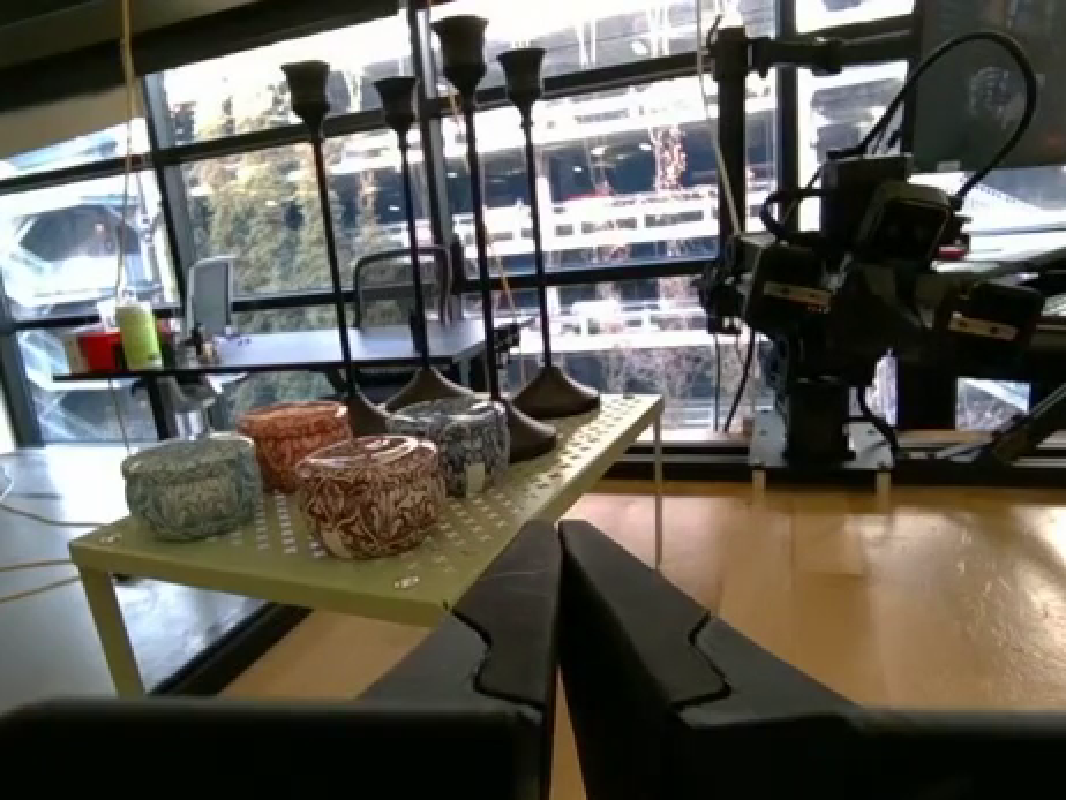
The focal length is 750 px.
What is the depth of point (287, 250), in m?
3.519
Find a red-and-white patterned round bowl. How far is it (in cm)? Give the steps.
Pixel: (370, 480)
Endpoints: (303, 511), (444, 482)
Span in pixels = sqrt((444 - 303)^2 + (511 - 482)^2) = 144 px
Real span ≈ 5.8 cm
Depth = focal length * real span / span in pixels = 750 * 5.8 / 144 = 30.2 cm
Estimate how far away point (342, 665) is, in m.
0.496
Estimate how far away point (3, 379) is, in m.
4.176
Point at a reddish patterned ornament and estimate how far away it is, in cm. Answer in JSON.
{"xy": [287, 427], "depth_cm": 38.8}
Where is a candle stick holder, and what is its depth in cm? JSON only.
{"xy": [467, 44], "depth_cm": 38.3}
